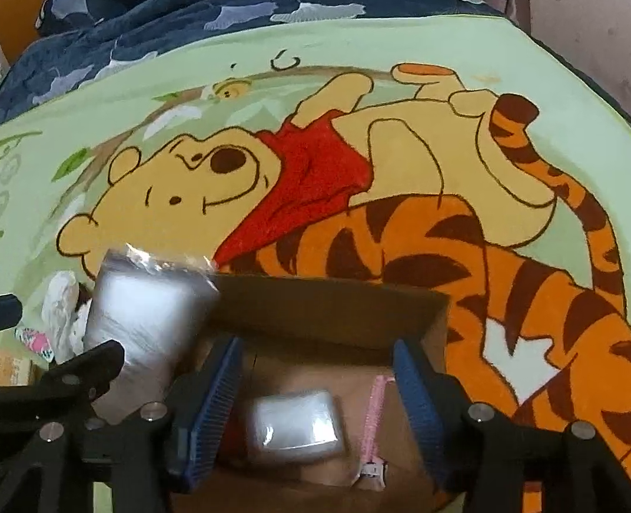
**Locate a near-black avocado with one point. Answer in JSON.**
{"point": null}

